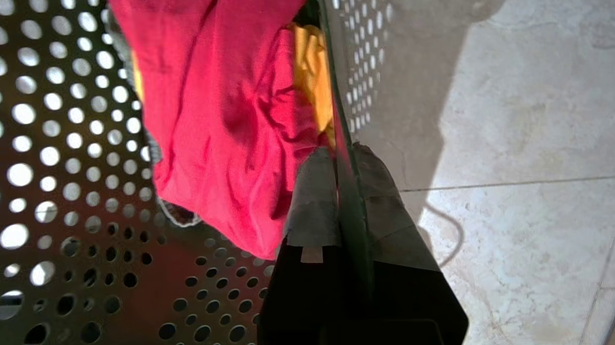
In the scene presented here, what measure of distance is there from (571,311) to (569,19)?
1.560 ft

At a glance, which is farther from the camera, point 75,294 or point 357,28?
point 357,28

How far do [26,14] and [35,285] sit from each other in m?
0.209

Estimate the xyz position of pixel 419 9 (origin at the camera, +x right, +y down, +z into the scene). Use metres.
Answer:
(0.123, -0.180, 0.367)

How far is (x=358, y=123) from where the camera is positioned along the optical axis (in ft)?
1.416

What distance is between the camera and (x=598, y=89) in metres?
0.381

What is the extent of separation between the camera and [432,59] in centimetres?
39.2

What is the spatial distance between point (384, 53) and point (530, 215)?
1.037 ft

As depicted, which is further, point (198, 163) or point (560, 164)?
point (560, 164)

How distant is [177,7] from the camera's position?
0.258 meters

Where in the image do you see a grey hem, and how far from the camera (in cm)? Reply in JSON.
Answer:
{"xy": [188, 224], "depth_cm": 43.8}

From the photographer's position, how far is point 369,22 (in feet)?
1.230

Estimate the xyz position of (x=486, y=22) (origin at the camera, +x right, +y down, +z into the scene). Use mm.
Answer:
(198, -166, 367)

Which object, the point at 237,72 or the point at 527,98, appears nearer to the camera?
the point at 237,72

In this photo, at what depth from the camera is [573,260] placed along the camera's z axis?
19.84 inches

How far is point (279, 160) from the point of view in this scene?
285mm

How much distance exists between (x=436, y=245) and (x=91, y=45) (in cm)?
51.1

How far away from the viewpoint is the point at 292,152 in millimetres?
283
